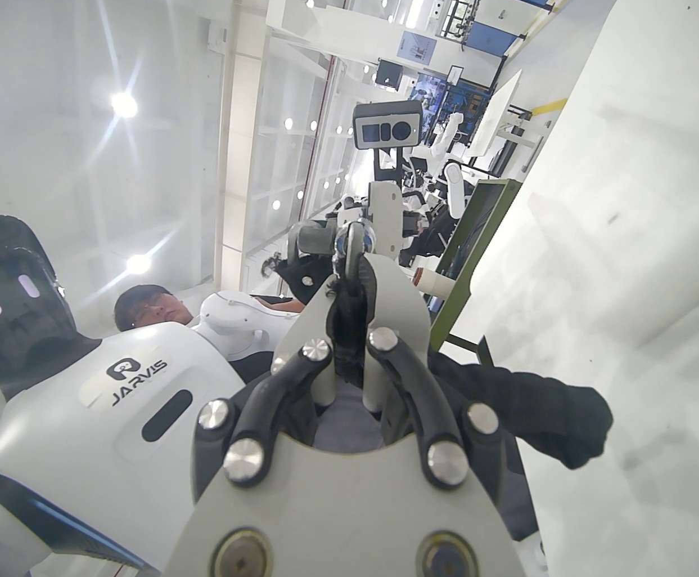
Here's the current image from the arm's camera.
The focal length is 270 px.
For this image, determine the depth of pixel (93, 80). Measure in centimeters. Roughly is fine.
256 centimeters.
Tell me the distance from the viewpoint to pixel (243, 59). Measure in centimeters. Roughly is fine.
362 centimeters.
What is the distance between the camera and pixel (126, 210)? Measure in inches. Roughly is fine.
135 inches.
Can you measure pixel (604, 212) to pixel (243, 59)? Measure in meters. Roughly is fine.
4.95 meters.
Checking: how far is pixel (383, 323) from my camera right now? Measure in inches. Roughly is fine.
4 inches.
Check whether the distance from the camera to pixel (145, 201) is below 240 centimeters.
Nope.
